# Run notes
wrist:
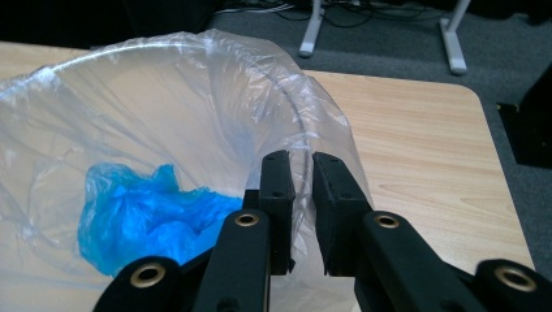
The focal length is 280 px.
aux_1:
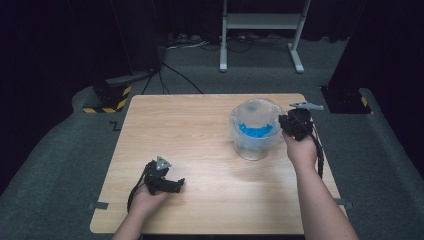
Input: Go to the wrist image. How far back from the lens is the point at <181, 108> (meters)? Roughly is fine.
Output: 0.2
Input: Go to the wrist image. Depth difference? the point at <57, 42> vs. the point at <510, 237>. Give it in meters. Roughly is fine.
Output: 1.0
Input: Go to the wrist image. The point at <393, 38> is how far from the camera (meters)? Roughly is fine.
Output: 1.5
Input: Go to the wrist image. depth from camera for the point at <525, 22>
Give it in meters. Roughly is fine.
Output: 1.6
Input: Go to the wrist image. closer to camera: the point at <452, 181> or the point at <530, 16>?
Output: point at <452, 181>
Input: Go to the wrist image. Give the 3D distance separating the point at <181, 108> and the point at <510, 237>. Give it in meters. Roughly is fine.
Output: 0.3
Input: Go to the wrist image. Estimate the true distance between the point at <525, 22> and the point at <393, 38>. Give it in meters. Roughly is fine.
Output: 0.8
